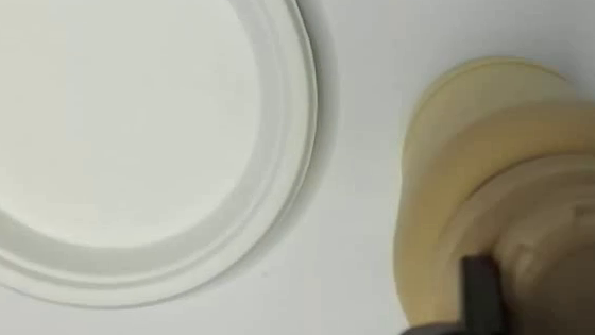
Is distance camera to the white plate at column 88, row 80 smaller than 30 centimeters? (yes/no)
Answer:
no
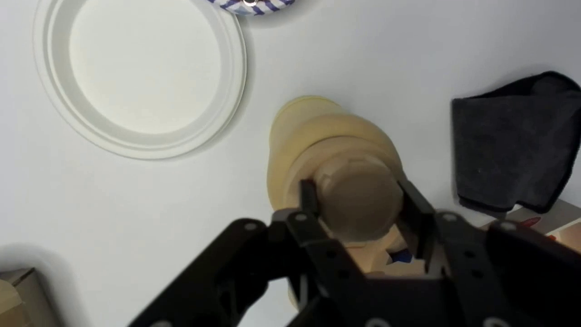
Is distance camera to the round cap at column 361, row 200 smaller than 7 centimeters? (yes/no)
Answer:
no
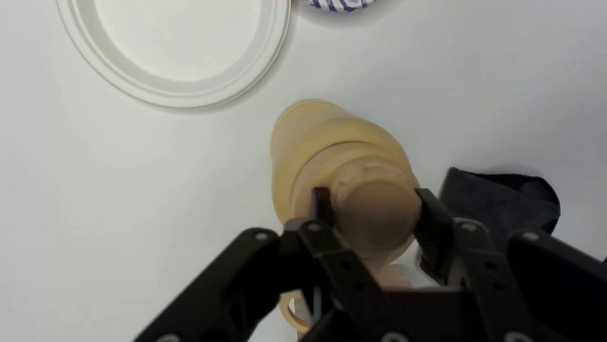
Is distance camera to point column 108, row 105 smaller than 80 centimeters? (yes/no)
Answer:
yes
